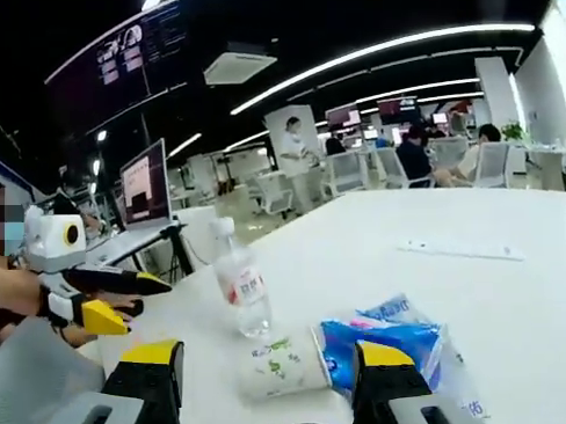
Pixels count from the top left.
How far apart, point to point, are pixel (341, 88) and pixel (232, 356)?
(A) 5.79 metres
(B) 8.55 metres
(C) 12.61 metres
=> A
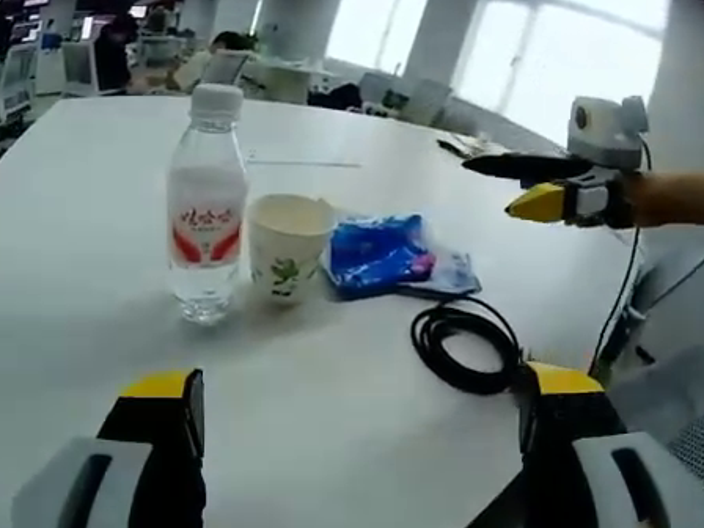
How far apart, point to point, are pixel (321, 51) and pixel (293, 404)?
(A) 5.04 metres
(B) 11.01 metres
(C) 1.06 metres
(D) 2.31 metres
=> A
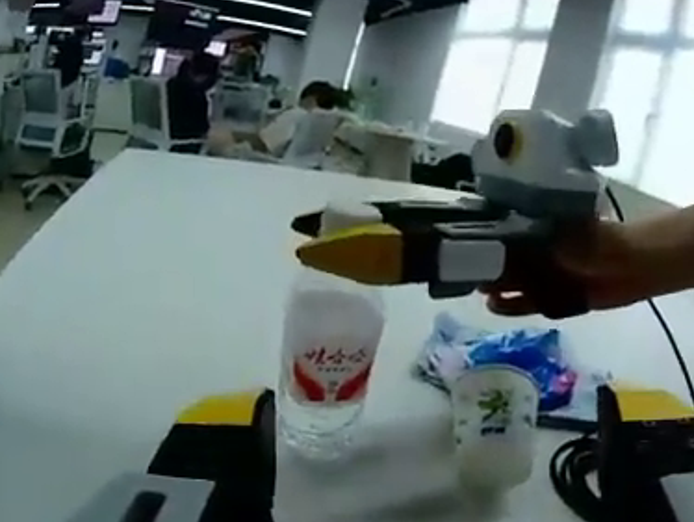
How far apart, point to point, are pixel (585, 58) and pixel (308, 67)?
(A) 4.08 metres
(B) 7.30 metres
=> A
